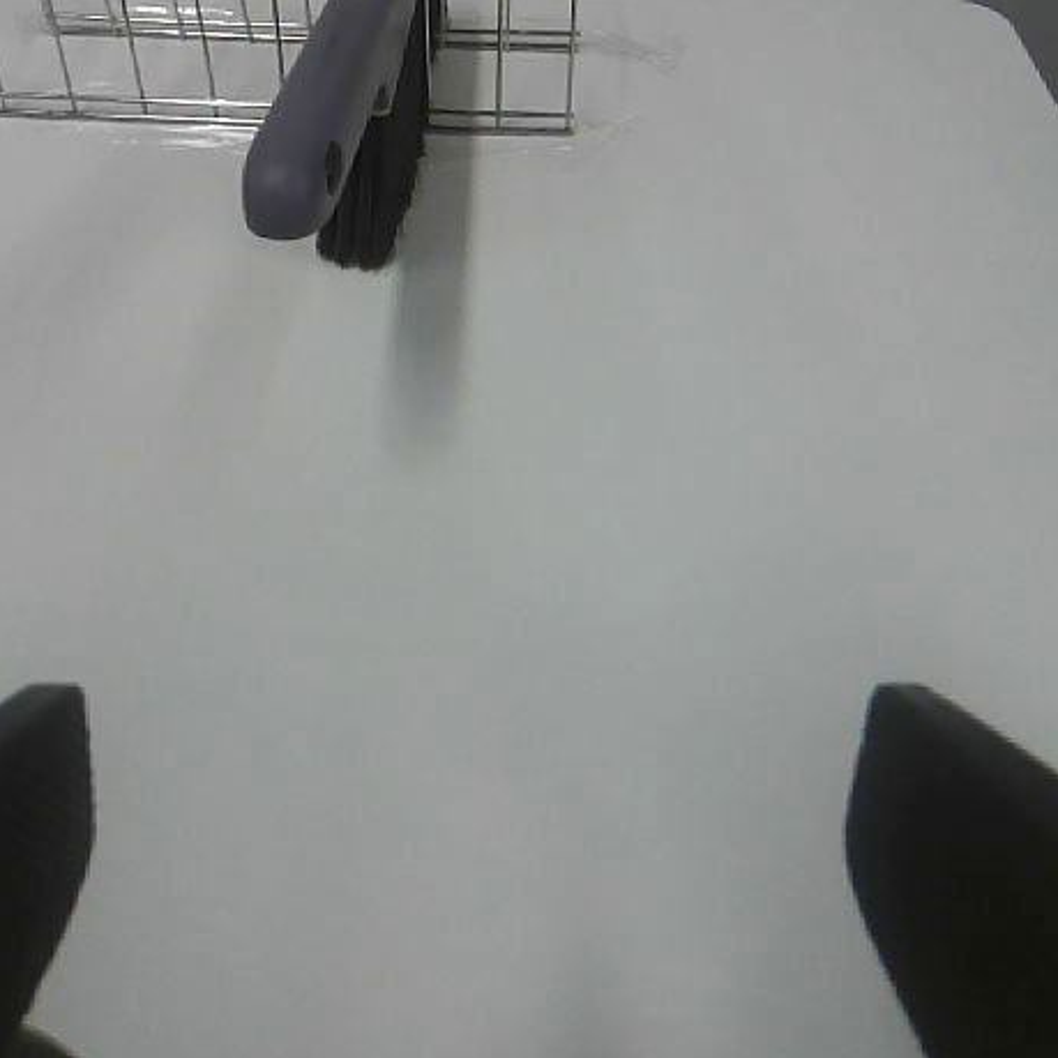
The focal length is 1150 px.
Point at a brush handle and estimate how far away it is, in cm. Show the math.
Position in the image: (342, 81)
Opposite edges: (292, 71), (372, 113)
Apparent size = √((372 − 292)² + (113 − 71)²) = 90 px
Real size ≈ 3.2 cm
Distance = focal length × real size / apparent size = 1150 × 3.2 / 90 = 40.9 cm
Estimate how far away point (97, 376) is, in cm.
47.5
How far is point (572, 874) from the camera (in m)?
0.342
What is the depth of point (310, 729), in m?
0.373
